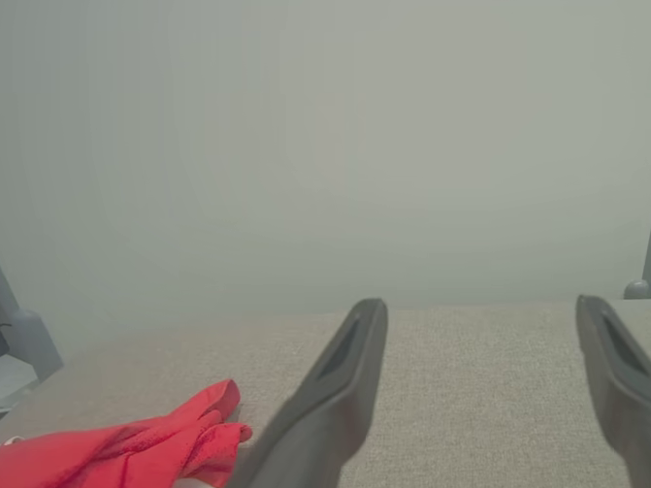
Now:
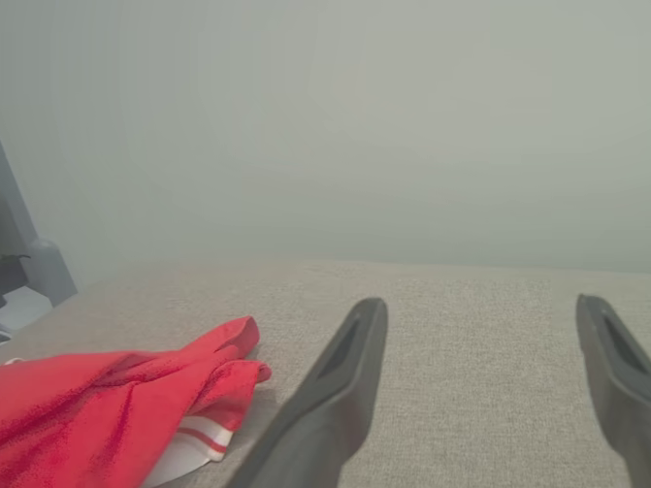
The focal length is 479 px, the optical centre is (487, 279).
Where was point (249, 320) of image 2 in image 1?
[230, 382]
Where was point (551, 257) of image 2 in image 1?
[520, 287]
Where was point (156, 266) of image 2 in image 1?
[139, 333]
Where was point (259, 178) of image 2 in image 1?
[233, 236]
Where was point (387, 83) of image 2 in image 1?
[350, 139]
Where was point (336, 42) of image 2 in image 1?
[298, 105]
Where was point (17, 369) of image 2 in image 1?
[23, 450]
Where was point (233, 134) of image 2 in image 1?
[205, 196]
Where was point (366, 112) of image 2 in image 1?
[331, 166]
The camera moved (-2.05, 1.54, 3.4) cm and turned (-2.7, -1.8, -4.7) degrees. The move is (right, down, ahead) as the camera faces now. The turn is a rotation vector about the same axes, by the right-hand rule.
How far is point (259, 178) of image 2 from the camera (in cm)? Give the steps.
Same point in image 1: (233, 236)
Lens distortion: small
Without the rotation = (233, 236) rotated by (2.7, 1.8, 4.7) degrees = (256, 194)
Disparity in y = 194 - 178 = 16 px
Pixels from centre = 194 - 279 = -85 px
Depth = (focal length · move down - pixels from centre · move ahead) / disparity = (479 · 1.54 - (-85) · 3.4) / 16 = (737.66 - (-289)) / 16 = 1026.66 / 16 = 64.2 cm
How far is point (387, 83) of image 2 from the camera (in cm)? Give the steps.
Same point in image 1: (350, 139)
Lens distortion: small
Without the rotation = (350, 139) rotated by (2.7, 1.8, 4.7) degrees = (377, 105)
Disparity in y = 105 - 83 = 22 px
Pixels from centre = 105 - 279 = -174 px
Depth = (focal length · move down - pixels from centre · move ahead) / disparity = (479 · 1.54 - (-174) · 3.4) / 22 = (737.66 - (-591.6)) / 22 = 1329.26 / 22 = 60.4 cm
